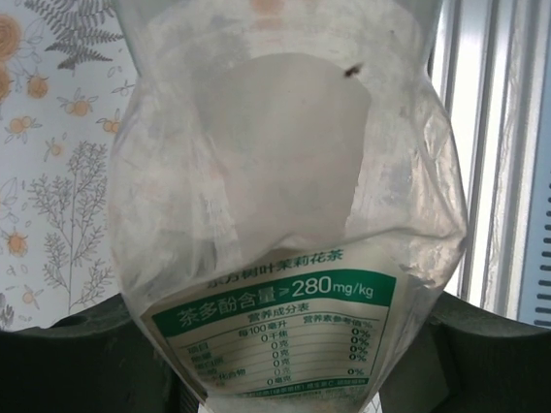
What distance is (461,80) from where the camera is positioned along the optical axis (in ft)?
0.992

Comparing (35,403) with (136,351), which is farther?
(136,351)

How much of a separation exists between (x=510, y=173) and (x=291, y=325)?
0.304 metres

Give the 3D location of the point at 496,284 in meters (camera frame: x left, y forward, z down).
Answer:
(-0.179, 0.303, 0.063)

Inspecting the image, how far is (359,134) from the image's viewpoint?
0.339 metres

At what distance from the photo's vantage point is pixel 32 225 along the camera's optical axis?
0.337 meters

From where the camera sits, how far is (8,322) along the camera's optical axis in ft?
1.118

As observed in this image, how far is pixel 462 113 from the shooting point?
0.303 meters

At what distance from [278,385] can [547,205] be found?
31.4 centimetres

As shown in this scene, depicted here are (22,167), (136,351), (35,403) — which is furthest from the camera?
(22,167)

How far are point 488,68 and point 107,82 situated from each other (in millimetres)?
319

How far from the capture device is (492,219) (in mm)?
302

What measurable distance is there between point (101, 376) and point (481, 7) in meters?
0.362

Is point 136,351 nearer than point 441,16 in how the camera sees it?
Yes

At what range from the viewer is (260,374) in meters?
0.072

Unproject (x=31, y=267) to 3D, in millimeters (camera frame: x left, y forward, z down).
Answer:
(215, 338, 53)

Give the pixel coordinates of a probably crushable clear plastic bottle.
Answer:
(288, 192)

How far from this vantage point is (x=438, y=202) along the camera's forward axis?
0.301 m
